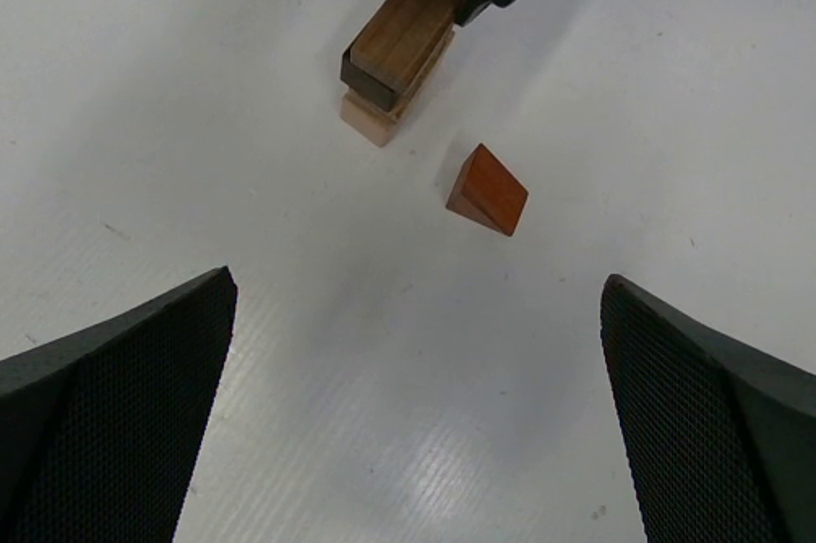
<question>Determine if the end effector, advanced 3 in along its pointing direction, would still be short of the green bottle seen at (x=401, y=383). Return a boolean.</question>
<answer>not in view</answer>
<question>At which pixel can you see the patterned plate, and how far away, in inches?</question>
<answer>not in this picture</answer>
<question>If the gripper were to line up with the reddish-brown wedge seen at (x=485, y=188), would it shift left or right?</question>
<answer>right</answer>
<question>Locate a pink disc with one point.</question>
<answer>not in frame</answer>
<question>Can you see the tan block? Return a boolean.</question>
<answer>true</answer>
<question>What is the Euclidean distance from the gripper fingertips to the brown block seen at (x=401, y=42)?</question>
<answer>6.2 in</answer>
